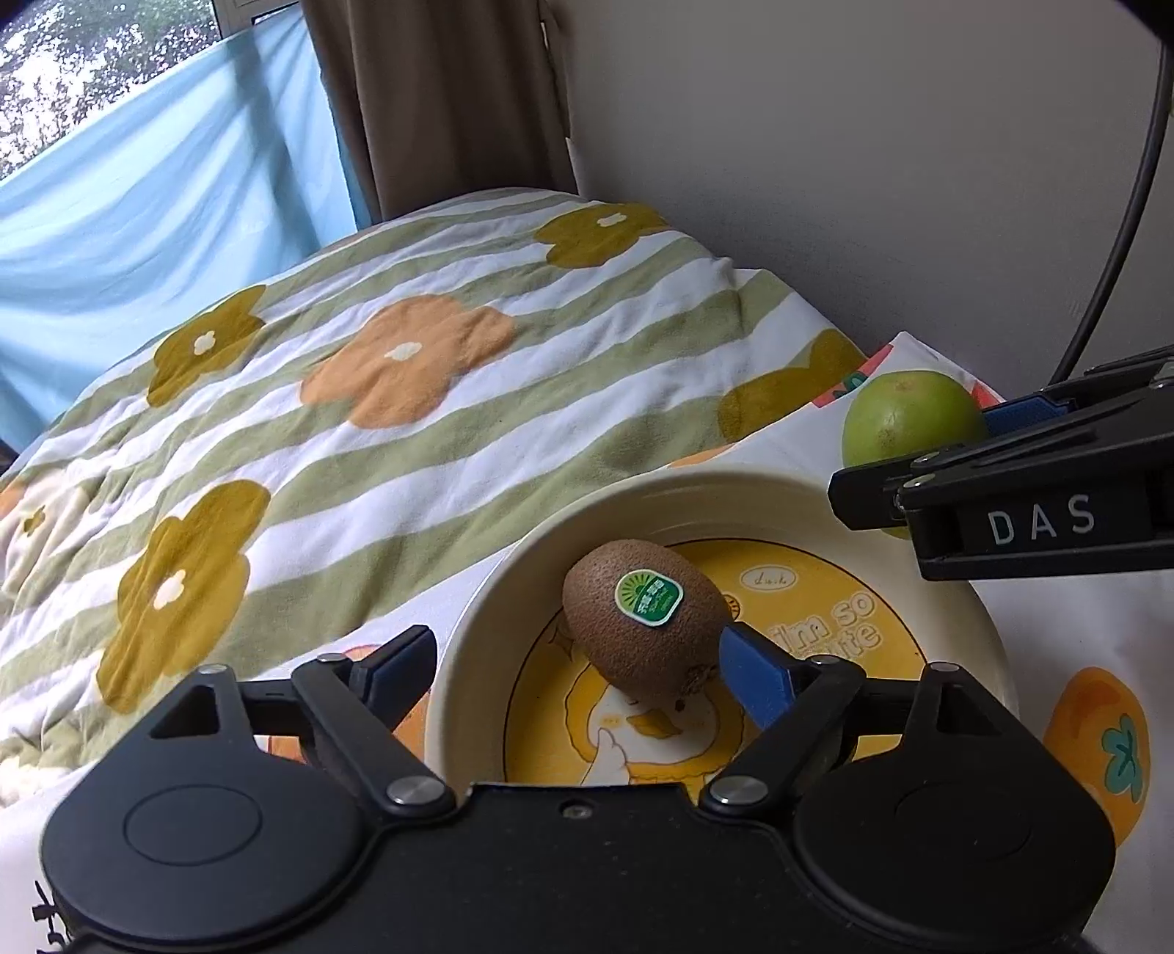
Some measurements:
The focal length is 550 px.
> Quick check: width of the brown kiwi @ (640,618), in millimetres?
59 millimetres
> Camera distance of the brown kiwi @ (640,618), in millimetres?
168 millimetres
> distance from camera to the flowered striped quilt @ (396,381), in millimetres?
633 millimetres
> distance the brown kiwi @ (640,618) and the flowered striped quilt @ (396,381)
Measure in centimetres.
55.8 centimetres
